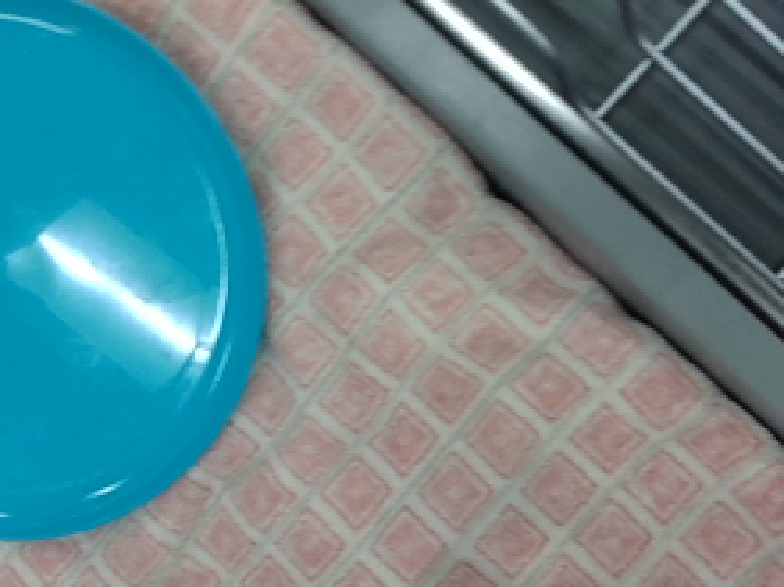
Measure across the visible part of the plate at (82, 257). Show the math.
Real size ~ 16.4 cm
Opposite edges: (79, 4), (79, 529)
Apparent size = 529 - 4 = 525 px
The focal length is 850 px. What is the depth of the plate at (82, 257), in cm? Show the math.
Distance from the camera = focal length * real size / apparent size = 850 * 16.4 / 525 = 26.6 cm
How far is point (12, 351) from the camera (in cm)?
27.6
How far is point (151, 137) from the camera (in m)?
0.265
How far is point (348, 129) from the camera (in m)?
0.258
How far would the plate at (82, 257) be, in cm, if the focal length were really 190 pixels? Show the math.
Distance from the camera = focal length * real size / apparent size = 190 * 16.4 / 525 = 5.9 cm
